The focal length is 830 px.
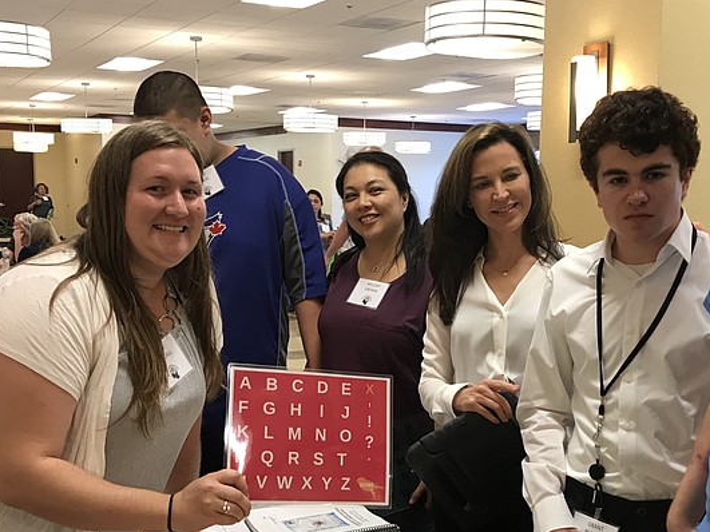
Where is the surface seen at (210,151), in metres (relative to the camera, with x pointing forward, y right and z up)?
(2.73, -0.48, 0.38)

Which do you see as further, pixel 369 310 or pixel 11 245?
pixel 11 245

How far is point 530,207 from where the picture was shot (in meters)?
2.28

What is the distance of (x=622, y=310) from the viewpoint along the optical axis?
1693 millimetres

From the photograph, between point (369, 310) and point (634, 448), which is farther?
point (369, 310)

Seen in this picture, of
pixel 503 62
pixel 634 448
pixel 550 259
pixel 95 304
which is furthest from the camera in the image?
pixel 503 62

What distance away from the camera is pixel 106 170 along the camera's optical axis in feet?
4.70

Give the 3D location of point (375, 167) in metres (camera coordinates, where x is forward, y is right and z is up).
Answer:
(2.68, 0.06, 0.32)

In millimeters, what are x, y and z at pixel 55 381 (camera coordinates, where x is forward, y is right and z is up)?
(1263, -465, -180)

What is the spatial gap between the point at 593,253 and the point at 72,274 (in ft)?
3.53

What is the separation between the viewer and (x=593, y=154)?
1.74 metres

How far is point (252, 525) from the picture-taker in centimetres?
187

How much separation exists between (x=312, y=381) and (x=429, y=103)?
15.1m

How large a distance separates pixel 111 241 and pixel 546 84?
12.6 ft

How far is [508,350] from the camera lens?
2177 mm

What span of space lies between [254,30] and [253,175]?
7.04 metres

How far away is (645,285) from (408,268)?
968 mm

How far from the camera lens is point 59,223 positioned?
2315 cm

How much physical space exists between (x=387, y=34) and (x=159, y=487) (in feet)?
28.1

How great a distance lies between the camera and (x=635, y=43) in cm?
415

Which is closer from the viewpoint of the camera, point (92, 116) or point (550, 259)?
point (550, 259)

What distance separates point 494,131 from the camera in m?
2.28

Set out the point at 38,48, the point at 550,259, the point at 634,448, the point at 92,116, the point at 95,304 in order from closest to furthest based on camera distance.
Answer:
the point at 95,304 → the point at 634,448 → the point at 550,259 → the point at 38,48 → the point at 92,116
